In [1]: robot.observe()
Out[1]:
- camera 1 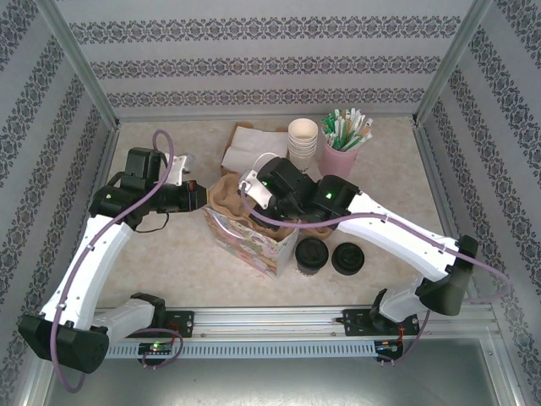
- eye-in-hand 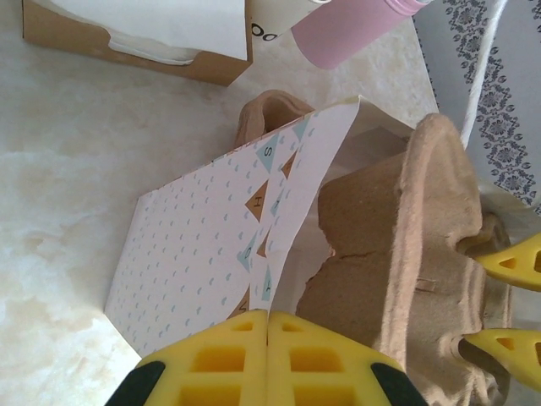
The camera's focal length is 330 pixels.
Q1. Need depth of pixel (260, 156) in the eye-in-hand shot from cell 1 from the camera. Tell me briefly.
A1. Somewhere near 0.134 m.

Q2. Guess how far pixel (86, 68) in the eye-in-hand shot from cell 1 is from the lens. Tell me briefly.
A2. Its depth is about 0.318 m.

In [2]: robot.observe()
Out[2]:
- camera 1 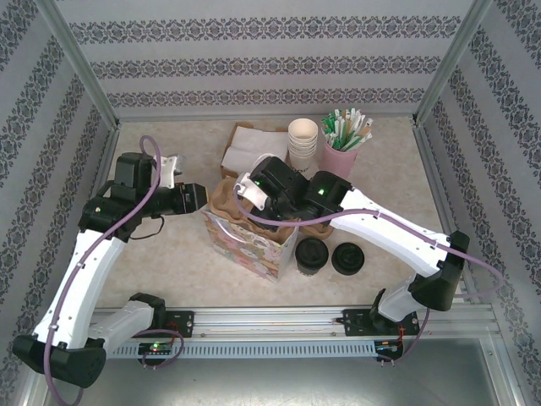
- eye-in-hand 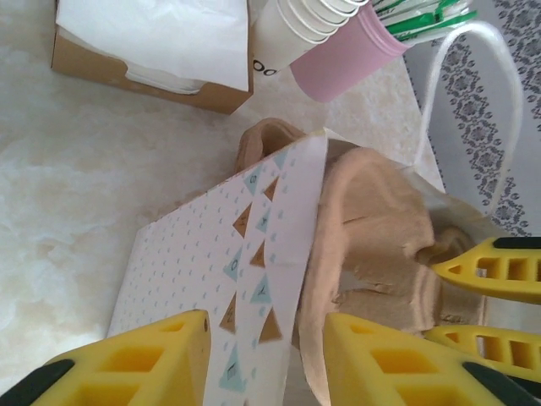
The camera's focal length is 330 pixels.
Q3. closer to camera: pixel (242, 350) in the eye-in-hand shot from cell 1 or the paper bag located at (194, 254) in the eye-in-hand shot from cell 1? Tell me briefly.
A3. Going with pixel (242, 350) in the eye-in-hand shot from cell 1.

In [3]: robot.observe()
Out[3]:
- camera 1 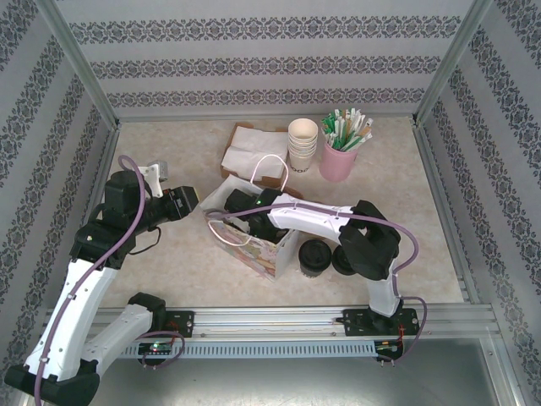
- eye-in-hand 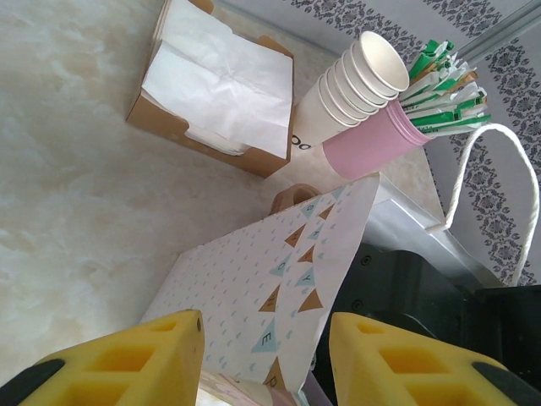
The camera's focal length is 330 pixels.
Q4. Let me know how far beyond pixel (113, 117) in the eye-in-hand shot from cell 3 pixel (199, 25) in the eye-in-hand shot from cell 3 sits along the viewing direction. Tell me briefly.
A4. 0.063 m.

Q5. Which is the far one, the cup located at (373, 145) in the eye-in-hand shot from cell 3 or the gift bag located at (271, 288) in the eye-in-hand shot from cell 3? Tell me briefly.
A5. It would be the cup.

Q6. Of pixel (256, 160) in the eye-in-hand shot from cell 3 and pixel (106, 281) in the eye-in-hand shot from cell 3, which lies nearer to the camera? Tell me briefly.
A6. Pixel (106, 281) in the eye-in-hand shot from cell 3 sits closer.

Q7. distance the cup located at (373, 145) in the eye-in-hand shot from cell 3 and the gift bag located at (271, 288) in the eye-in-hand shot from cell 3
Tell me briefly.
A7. About 0.423 m, straight-line.

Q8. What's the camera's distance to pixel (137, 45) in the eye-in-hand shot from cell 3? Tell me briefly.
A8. I'd say 0.443 m.

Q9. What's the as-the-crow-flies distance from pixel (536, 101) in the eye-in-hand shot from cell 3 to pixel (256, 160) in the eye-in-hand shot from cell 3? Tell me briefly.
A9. It's about 0.656 m.

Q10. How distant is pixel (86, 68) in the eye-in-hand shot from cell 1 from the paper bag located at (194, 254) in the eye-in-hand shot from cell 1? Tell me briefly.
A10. Around 0.261 m.

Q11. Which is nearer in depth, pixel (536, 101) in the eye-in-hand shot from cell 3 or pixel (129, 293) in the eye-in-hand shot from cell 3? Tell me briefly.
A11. It looks like pixel (129, 293) in the eye-in-hand shot from cell 3 is nearer.

